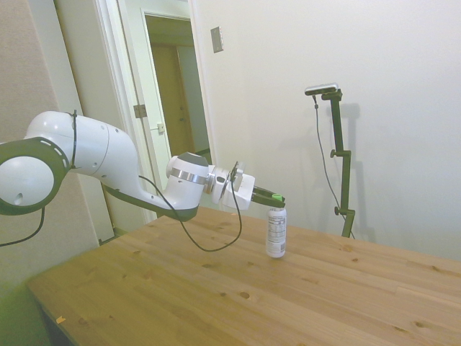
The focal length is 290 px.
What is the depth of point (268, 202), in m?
0.813
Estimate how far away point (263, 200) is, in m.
0.810
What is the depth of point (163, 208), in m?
0.688
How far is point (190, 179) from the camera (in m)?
0.717
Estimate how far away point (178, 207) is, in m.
0.713
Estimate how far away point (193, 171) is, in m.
0.717
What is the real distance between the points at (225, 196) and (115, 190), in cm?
27.9
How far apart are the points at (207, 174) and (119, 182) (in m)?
0.236
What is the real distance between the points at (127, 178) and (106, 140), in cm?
8.9
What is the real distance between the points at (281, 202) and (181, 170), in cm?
30.0
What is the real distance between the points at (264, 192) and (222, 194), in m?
0.146
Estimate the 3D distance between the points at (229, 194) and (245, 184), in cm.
10.0
